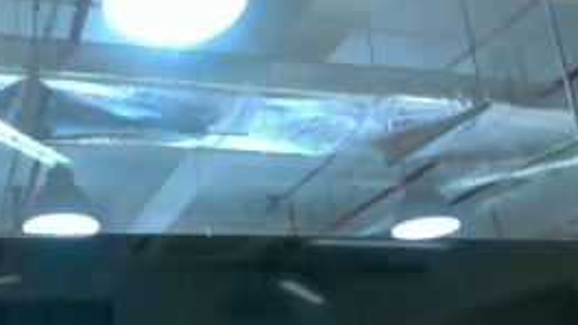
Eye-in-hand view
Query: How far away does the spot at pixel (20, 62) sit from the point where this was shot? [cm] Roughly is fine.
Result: 90 cm
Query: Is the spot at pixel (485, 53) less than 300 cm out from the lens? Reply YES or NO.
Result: YES
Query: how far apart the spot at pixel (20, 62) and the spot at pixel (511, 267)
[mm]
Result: 789 mm
